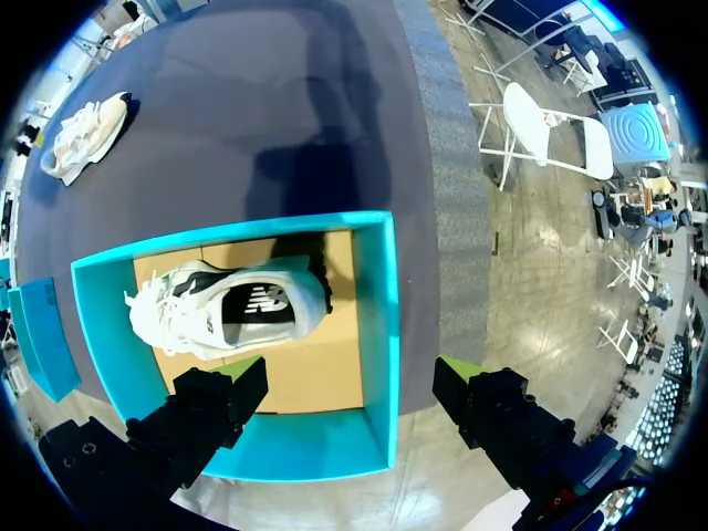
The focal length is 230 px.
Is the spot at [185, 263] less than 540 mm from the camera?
yes
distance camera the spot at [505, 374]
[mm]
66 mm
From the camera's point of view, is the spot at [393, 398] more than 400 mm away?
no
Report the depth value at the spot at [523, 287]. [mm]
1316 mm
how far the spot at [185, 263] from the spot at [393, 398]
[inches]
11.8 in
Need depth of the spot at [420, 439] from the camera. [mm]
1373 mm
